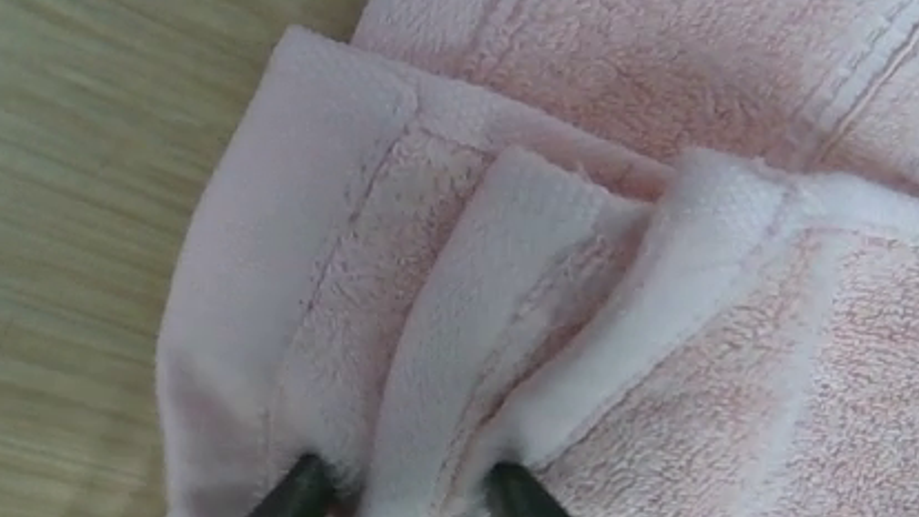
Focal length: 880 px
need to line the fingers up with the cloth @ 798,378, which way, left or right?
right
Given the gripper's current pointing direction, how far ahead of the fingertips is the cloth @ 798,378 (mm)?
11
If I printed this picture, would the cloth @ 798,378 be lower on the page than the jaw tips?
no
